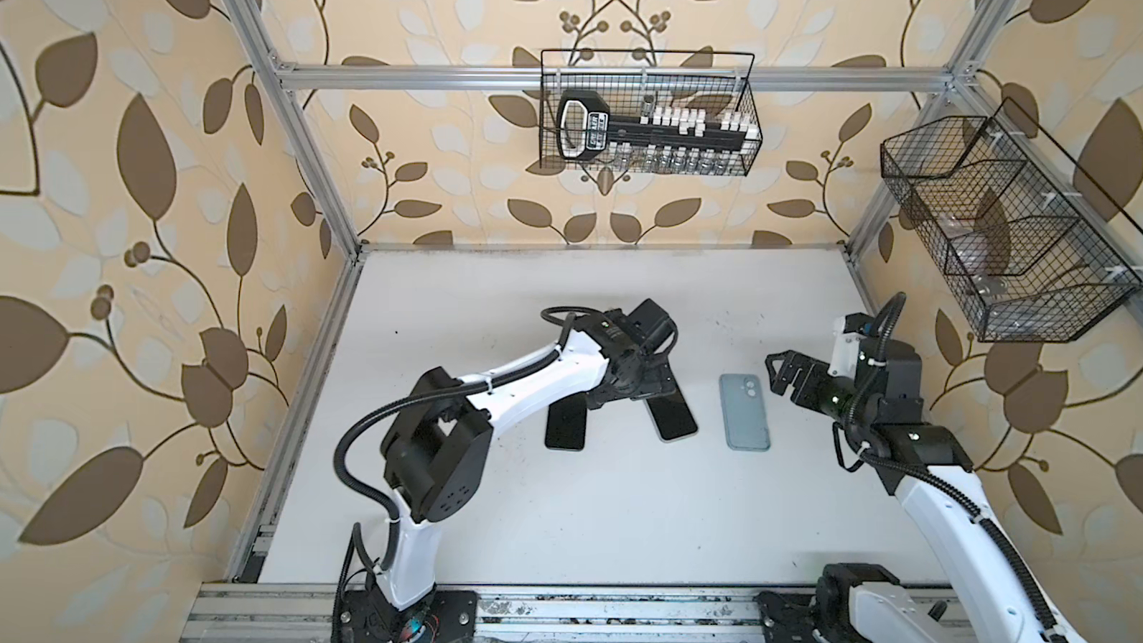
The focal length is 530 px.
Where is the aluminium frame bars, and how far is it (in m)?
(289, 81), 0.942 m
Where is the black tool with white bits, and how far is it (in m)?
(586, 126), 0.848 m
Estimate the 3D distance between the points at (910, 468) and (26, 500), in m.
0.89
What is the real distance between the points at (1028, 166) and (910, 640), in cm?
65.3
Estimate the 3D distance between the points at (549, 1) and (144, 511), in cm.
92.2
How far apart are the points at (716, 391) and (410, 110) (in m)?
0.78
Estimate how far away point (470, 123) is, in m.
1.02
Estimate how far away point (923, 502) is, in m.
0.51
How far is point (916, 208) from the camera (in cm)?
82.5
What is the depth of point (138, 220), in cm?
67.3
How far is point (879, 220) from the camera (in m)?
1.18
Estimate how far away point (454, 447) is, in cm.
48.5
